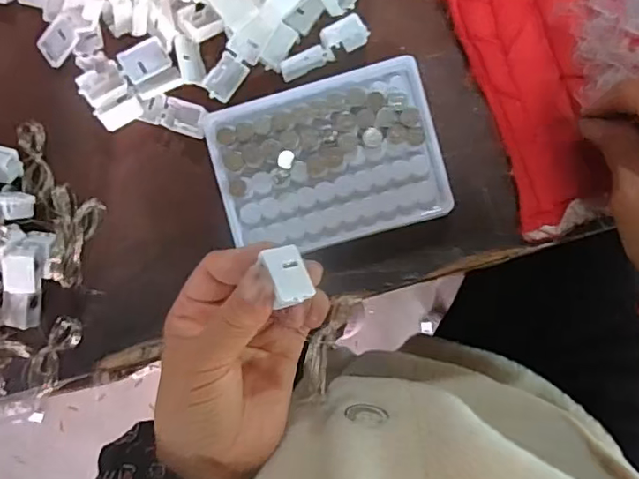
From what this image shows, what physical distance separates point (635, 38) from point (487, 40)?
3.35 inches

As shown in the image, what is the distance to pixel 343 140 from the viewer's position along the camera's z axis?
0.330 metres

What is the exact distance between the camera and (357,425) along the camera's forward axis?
0.289 m

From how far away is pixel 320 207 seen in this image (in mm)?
334

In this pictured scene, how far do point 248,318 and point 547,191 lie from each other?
0.655 feet

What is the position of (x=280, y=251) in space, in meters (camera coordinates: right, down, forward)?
(-0.018, 0.006, 0.255)

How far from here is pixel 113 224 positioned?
353 mm

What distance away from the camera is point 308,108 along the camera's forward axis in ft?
1.094

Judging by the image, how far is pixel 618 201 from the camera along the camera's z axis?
0.293 m

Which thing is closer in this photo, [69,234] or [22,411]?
[69,234]

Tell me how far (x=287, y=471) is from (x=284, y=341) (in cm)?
6.7

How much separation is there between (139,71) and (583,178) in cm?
27.5

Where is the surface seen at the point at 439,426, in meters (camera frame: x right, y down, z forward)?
(0.061, 0.096, 0.278)

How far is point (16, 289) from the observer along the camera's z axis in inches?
12.91

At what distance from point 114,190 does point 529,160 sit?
25.8cm

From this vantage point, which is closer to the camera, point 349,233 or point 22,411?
point 349,233

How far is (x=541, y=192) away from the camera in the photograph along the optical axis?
33.5 cm

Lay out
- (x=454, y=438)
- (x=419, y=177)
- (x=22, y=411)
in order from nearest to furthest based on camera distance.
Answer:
(x=454, y=438) < (x=419, y=177) < (x=22, y=411)

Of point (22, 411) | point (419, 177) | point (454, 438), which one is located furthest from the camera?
point (22, 411)

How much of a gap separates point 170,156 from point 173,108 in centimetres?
2.9

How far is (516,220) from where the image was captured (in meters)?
0.338

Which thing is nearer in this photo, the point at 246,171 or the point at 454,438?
the point at 454,438

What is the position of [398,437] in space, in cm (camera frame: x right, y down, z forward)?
(4.0, 10.0, 27.3)
